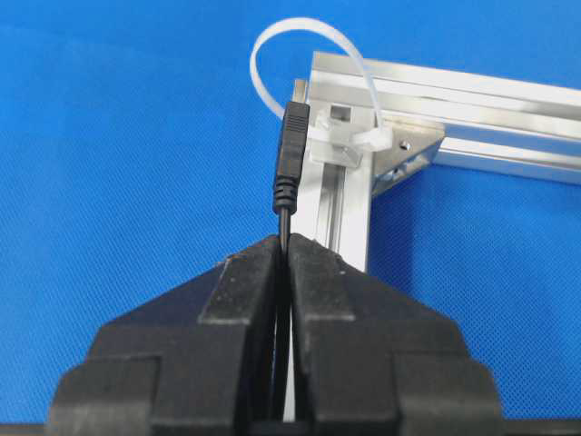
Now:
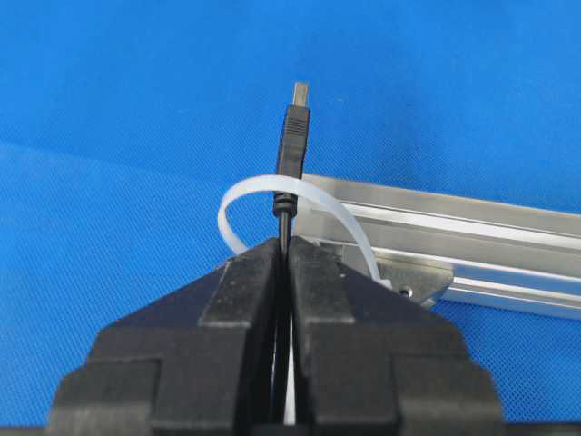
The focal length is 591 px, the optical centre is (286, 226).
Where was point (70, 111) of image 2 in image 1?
[110, 12]
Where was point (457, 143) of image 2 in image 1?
[455, 40]
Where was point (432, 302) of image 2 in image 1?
[426, 162]
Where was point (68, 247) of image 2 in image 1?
[112, 121]
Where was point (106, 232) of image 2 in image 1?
[144, 109]
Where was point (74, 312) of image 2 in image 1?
[118, 171]
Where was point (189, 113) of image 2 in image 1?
[216, 14]
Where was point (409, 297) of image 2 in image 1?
[407, 151]
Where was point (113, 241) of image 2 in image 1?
[151, 116]
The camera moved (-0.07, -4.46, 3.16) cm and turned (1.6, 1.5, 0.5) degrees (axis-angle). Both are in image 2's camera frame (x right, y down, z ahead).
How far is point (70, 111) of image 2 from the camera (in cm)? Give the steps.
In image 1: (110, 12)
Lens distortion: small
Without the rotation = (110, 12) rotated by (-1.6, -1.5, -0.5) degrees = (93, 30)
Parallax in y = 30 - 111 = -81 px
Pixels from centre = 30 - 226 = -196 px
Depth = (focal length * move down - pixels from centre * move ahead) / parallax = (591 * (-4.46) - (-196) * 3.16) / (-81) = (-2635.86 - (-619.36)) / (-81) = -2016.5 / (-81) = 24.9 cm
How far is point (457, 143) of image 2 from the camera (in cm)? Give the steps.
In image 1: (455, 40)
Lens distortion: small
Without the rotation = (455, 40) rotated by (-1.6, -1.5, -0.5) degrees = (436, 58)
Parallax in y = 58 - 143 = -85 px
Pixels from centre = 58 - 226 = -168 px
Depth = (focal length * move down - pixels from centre * move ahead) / parallax = (591 * (-4.46) - (-168) * 3.16) / (-85) = (-2635.86 - (-530.88)) / (-85) = -2104.98 / (-85) = 24.8 cm
